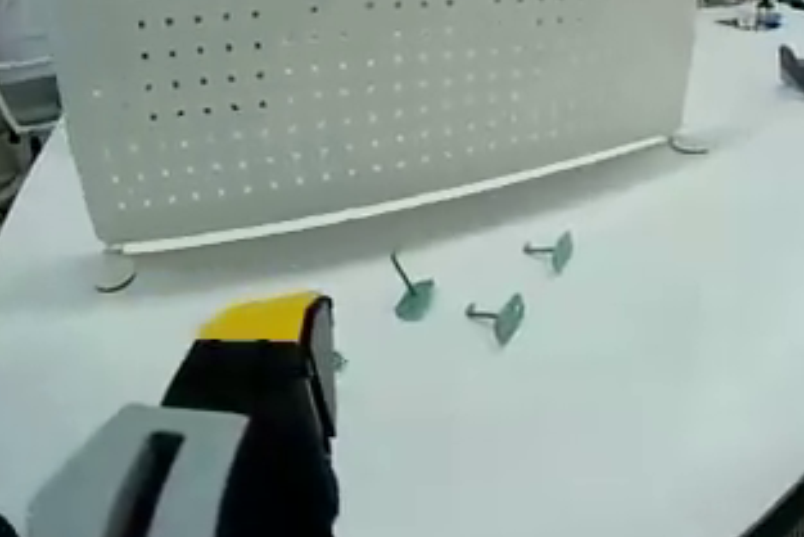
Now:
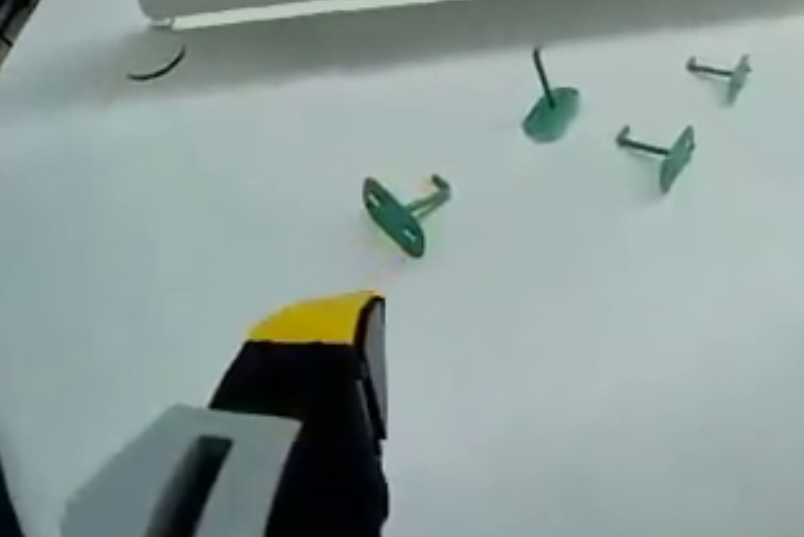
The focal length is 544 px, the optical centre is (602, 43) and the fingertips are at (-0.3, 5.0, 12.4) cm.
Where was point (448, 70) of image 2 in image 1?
[337, 275]
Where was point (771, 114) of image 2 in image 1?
[602, 276]
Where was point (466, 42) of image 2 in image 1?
[348, 253]
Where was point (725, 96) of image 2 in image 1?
[553, 268]
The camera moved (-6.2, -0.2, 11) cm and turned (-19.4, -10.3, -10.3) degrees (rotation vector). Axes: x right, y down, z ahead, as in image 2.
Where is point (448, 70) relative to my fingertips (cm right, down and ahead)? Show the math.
Same point in image 1: (337, 275)
Lens distortion: too large to triangulate
Estimated depth ≈ 33.7 cm
Right of the camera ≈ -9.9 cm
Down from the camera ≈ 1.7 cm
Offset = (right, down, depth) - fingertips = (-9.9, 1.7, 33.7) - (-0.3, 5.0, 12.4) = (-9.6, -3.3, 21.3) cm
Between the fingers? no
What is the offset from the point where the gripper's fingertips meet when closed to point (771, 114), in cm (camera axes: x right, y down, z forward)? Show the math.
Same point in image 1: (602, 276)
Lens distortion: too large to triangulate
Estimated depth ≈ 35.9 cm
Right of the camera ≈ 11.6 cm
Down from the camera ≈ 4.9 cm
Offset = (right, down, depth) - fingertips = (11.6, 4.9, 35.9) - (-0.3, 5.0, 12.4) = (11.9, -0.1, 23.5) cm
Between the fingers? no
